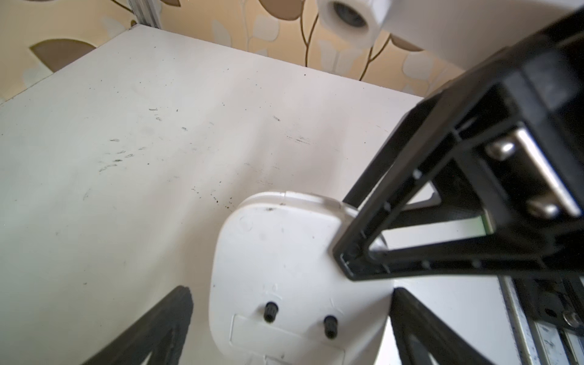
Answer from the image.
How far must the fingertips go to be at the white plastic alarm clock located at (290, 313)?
0.015 m
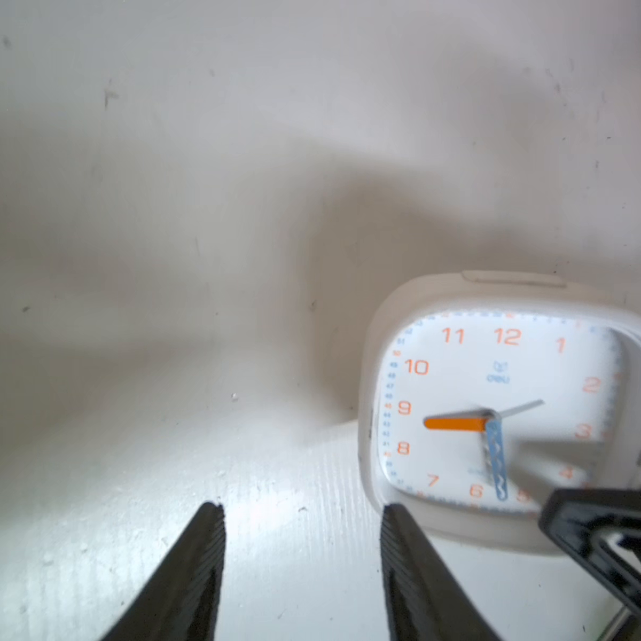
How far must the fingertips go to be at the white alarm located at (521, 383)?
0.096 m
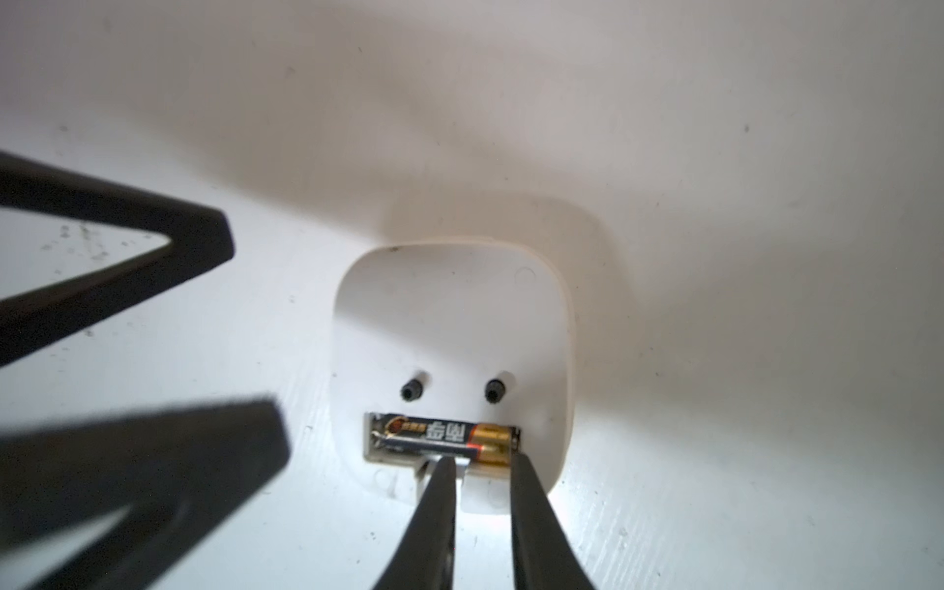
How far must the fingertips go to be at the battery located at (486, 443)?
0.033 m
